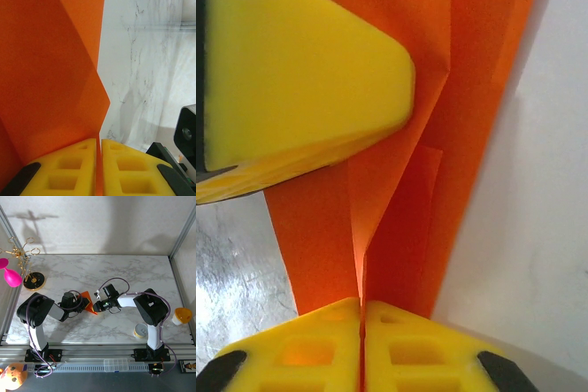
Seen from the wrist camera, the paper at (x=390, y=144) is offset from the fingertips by 0.6 cm to the right.
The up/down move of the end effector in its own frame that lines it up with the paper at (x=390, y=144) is 4.5 cm up.
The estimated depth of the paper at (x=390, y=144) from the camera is 8.4 cm.
